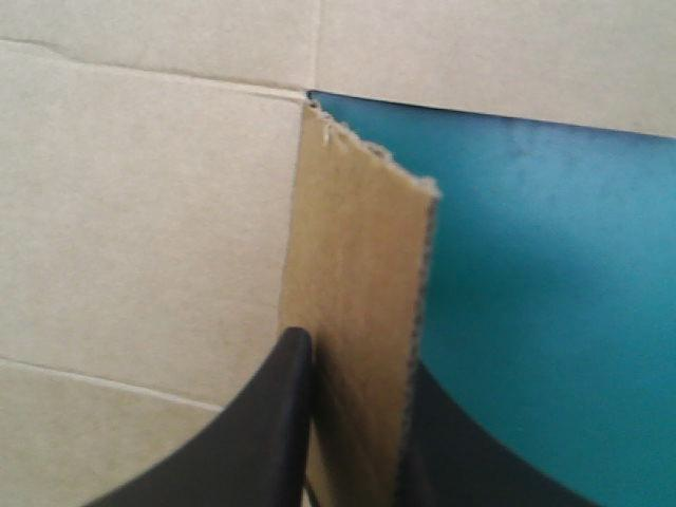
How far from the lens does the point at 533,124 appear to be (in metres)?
0.139

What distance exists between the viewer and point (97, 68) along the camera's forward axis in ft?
0.511

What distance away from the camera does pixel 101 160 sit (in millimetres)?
163

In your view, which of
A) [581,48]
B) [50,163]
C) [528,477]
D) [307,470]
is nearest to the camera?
[528,477]

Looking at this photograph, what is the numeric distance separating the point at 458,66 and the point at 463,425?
0.310ft

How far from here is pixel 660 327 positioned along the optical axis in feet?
0.476

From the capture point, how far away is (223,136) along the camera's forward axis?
15.4 centimetres

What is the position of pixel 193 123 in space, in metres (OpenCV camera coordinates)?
(-0.042, -0.031, 0.155)

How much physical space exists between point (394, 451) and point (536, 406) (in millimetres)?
100

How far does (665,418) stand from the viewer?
0.151 meters

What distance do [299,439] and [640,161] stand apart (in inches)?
4.36

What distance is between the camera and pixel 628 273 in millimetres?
143

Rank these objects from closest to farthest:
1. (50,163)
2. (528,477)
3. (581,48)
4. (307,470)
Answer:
(528,477) → (307,470) → (581,48) → (50,163)

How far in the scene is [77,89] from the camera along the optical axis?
0.158 metres

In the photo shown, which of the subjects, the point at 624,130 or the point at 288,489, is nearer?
the point at 288,489

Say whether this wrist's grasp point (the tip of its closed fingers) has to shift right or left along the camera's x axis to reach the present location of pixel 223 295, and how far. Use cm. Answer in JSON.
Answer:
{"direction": "left", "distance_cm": 3.7}

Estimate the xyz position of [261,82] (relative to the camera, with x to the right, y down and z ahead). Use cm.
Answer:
(-2.1, -4.2, 14.9)

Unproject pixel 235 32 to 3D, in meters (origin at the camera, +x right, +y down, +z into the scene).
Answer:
(-0.028, -0.055, 0.147)

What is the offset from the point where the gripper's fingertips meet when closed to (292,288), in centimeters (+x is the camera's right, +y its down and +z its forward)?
(-1.4, -1.5, 2.3)

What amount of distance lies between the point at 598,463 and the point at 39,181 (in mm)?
193

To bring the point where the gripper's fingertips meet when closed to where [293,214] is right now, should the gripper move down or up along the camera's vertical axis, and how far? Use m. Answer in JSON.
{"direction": "up", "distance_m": 0.036}

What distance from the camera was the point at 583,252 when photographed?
0.472 ft

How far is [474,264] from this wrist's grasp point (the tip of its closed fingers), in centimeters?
5.2

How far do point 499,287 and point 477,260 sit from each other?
1.0 cm

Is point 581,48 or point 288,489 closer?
point 288,489
